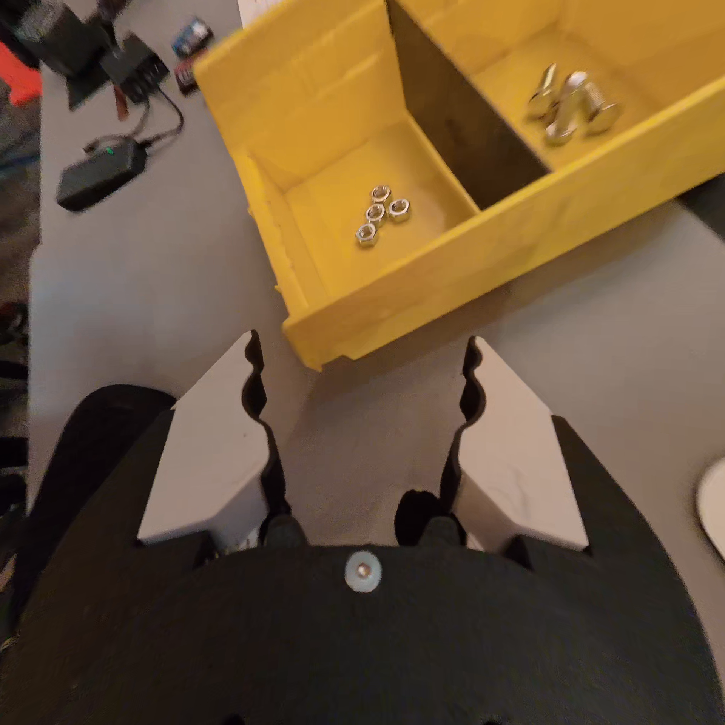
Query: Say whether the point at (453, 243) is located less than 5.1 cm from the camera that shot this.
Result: No
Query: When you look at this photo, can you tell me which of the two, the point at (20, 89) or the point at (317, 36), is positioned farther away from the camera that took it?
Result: The point at (20, 89)
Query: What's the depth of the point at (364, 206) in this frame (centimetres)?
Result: Roughly 25.9 cm
